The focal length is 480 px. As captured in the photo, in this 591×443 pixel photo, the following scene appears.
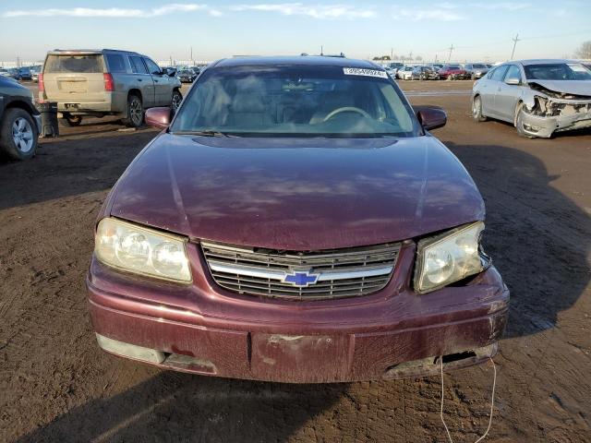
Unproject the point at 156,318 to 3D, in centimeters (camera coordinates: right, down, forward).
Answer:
(-55, 39, 190)

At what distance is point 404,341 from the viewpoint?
1.88 m

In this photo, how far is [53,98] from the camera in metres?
11.2

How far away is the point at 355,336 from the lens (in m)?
1.83

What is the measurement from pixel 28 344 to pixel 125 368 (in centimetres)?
67

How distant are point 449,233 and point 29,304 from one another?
2.73 meters

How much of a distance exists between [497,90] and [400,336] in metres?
11.1

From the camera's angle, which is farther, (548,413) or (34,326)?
(34,326)

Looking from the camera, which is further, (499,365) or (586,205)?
(586,205)

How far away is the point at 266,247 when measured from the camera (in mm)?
1846

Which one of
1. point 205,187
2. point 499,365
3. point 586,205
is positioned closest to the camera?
point 205,187

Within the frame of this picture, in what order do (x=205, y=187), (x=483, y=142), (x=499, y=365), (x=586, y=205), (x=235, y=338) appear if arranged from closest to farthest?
(x=235, y=338)
(x=205, y=187)
(x=499, y=365)
(x=586, y=205)
(x=483, y=142)

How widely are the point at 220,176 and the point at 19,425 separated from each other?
1405mm

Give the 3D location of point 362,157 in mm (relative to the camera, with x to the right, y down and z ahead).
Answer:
(362, -347, 2604)

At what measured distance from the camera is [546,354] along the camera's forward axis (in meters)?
2.67

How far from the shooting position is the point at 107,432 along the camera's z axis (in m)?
2.06

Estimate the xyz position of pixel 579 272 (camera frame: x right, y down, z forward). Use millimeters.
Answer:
(2209, 399, 3746)

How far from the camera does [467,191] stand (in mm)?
2266

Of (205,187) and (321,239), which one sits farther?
(205,187)

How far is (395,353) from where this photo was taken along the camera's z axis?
1.90 metres

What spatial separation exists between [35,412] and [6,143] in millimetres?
6624

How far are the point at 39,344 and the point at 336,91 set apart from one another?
2.52 meters

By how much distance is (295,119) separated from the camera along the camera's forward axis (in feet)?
10.6
